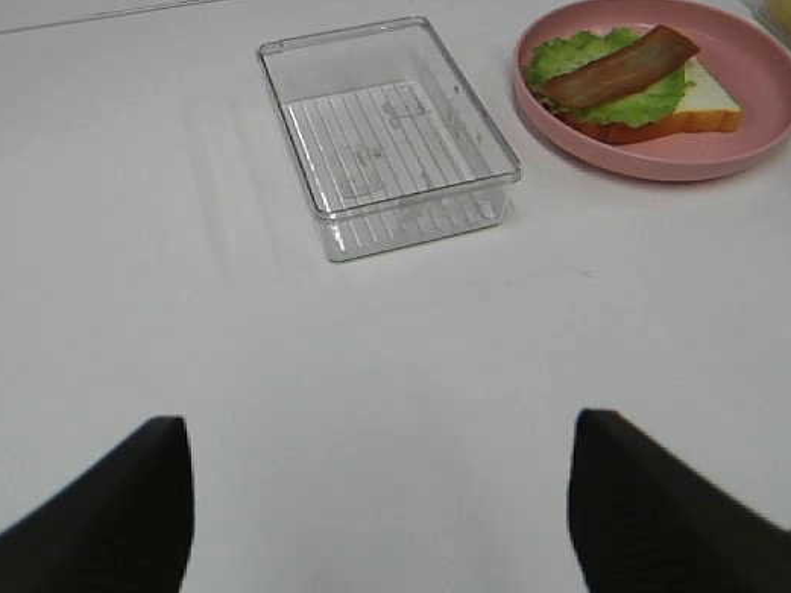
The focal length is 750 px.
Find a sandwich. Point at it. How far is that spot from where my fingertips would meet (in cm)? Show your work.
Where the fingertips would meet: pixel (377, 465), depth ≈ 12.1 cm
Sandwich: pixel (621, 88), depth ≈ 54.2 cm
Ahead = object depth - fingertip depth = 54.2 - 12.1 = 42.1 cm
Right of the fingertips ≈ 17.5 cm
Down from the fingertips ≈ -16.1 cm
Straight-line distance = √(ahead² + right² + down²) = √(42.1² + 17.5² + (-16.1)²) = 48.4 cm
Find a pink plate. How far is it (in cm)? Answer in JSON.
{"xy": [761, 75], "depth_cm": 57.8}
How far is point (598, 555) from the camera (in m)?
0.109
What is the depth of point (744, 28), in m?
0.592
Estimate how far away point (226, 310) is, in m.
0.453
